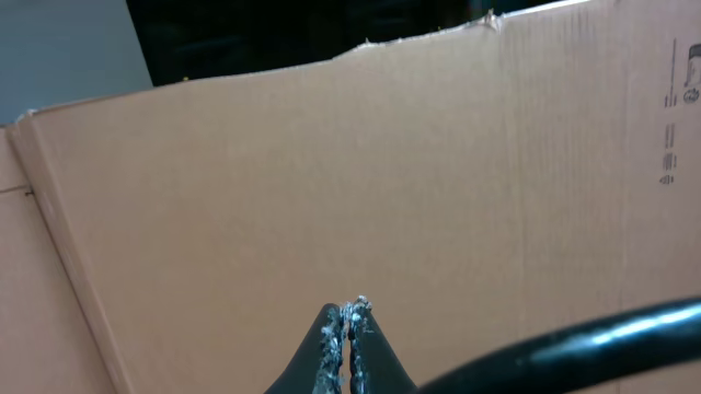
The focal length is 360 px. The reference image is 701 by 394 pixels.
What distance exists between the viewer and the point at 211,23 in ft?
7.231

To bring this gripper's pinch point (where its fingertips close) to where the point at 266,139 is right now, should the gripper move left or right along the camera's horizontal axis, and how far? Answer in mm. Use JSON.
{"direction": "left", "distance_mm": 116}

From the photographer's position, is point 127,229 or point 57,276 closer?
point 127,229

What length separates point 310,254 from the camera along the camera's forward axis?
0.527 m

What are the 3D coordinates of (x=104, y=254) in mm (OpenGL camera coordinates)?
(-396, -91, -566)

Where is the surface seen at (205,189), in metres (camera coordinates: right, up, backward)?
(-0.213, 0.011, -0.517)

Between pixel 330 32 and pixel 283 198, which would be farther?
pixel 330 32

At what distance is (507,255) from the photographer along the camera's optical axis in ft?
1.632

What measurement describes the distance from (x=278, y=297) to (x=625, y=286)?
0.501 m

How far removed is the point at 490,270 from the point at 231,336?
1.373 ft

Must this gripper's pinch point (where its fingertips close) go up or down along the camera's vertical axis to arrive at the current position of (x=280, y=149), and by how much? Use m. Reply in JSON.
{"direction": "up", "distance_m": 0.100}

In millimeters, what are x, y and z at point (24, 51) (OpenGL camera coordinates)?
(-1808, 806, -1953)

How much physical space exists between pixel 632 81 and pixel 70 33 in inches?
104.56

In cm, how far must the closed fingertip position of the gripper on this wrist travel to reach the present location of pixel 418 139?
39.9

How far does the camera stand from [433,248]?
506 millimetres

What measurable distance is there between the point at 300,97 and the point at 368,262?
0.817ft

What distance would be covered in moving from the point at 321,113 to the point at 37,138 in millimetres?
434

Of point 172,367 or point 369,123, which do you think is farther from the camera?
point 172,367

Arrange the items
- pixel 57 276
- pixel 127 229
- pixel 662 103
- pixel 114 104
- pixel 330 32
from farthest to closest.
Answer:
pixel 330 32
pixel 57 276
pixel 127 229
pixel 114 104
pixel 662 103

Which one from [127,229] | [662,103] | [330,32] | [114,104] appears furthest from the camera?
[330,32]

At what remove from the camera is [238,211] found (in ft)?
1.709

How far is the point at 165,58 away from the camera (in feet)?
7.392

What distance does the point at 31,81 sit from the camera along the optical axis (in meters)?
1.981

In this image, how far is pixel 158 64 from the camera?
7.413 feet

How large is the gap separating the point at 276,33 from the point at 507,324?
2.209 m

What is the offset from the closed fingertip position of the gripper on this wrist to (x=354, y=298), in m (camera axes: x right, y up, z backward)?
(0.005, -0.118, -0.443)

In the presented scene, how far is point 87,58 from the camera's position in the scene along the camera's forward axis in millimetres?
2081
